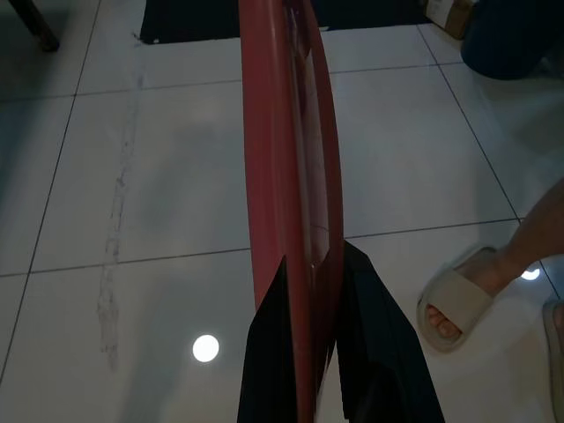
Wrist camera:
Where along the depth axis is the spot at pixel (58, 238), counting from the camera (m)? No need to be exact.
0.84

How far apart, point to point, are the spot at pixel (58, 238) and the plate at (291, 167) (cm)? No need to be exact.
94

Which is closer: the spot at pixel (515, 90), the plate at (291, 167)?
plate at (291, 167)

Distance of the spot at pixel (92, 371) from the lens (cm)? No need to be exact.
70

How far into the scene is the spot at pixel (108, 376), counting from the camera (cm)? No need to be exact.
69

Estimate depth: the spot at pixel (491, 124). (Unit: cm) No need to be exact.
98

